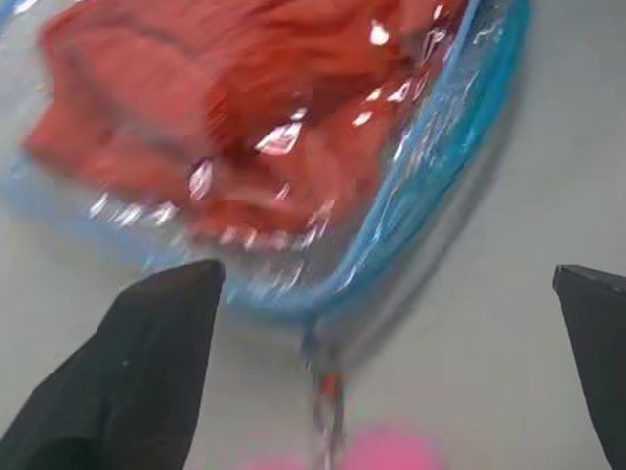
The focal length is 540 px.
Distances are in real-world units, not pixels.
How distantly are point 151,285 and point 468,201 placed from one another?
148mm

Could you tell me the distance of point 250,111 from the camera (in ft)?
0.706

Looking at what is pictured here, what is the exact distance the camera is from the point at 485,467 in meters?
0.165

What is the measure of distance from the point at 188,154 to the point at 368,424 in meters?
0.126

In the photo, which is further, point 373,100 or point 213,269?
point 373,100

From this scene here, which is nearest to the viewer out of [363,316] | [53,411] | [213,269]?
[53,411]

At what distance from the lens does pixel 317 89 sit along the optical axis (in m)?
0.212

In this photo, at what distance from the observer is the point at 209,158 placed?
0.710 feet

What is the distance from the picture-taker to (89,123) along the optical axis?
24.4 cm

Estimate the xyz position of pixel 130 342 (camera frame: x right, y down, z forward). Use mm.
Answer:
(-23, 14, 68)

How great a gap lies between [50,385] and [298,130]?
0.161m

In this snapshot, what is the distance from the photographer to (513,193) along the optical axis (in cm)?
19.9

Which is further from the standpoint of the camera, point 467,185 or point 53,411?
point 467,185

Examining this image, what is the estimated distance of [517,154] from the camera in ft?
0.665

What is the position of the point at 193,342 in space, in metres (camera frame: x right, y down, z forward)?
(-0.018, 0.017, 0.084)

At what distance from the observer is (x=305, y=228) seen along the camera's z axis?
200mm

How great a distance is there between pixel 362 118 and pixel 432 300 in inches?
2.98

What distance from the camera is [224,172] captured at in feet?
0.704

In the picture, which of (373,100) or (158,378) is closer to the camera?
(158,378)

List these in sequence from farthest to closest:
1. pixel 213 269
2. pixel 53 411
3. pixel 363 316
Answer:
1. pixel 363 316
2. pixel 213 269
3. pixel 53 411

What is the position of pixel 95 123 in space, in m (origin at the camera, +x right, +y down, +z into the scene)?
(-0.096, -0.049, 0.243)

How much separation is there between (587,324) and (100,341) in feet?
0.248
